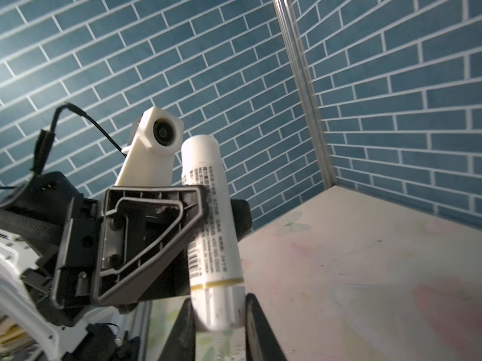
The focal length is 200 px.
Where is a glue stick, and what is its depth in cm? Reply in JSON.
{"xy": [211, 219], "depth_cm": 9.6}
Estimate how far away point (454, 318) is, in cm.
29.5
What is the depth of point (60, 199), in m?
0.186
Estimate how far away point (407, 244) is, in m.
0.421
